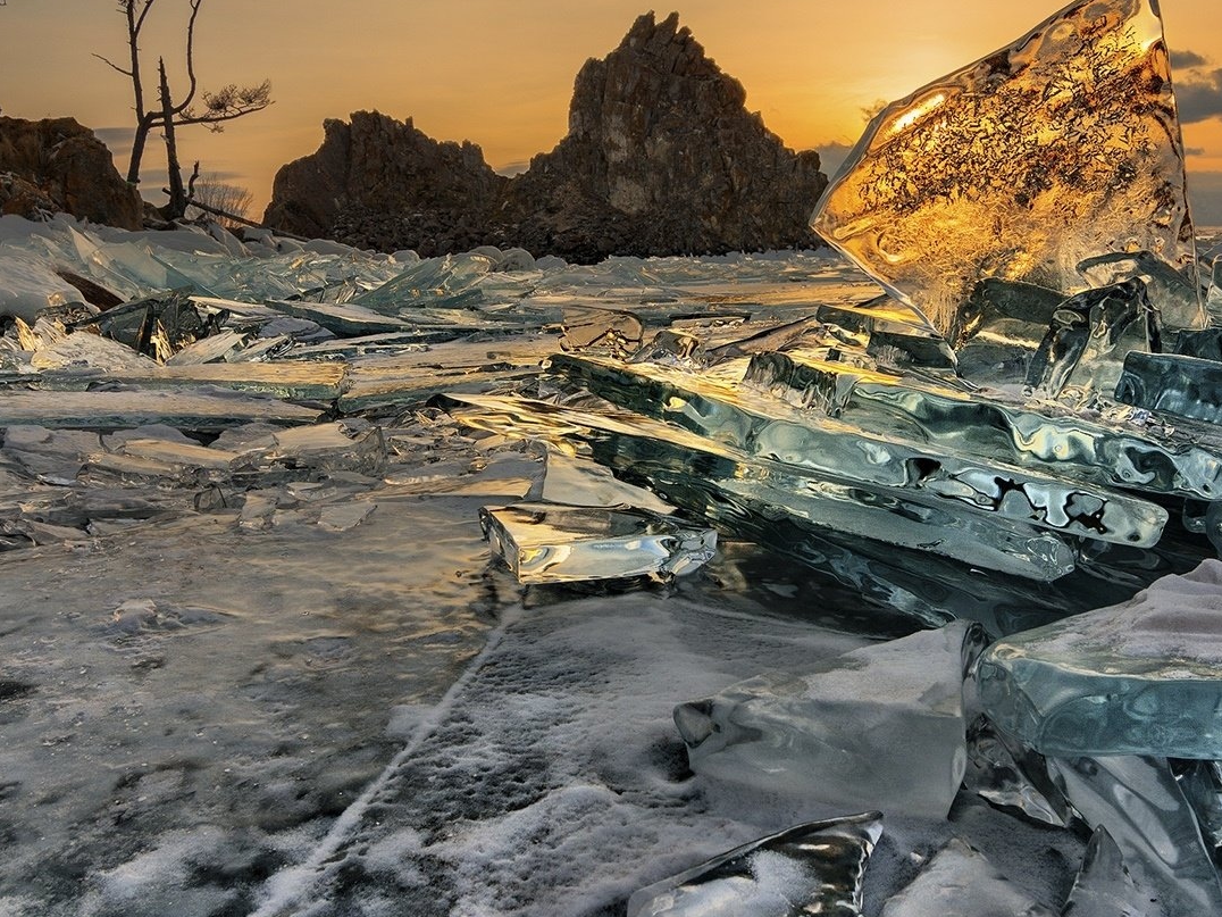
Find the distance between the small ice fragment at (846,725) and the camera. Estimated at 120.0 cm.
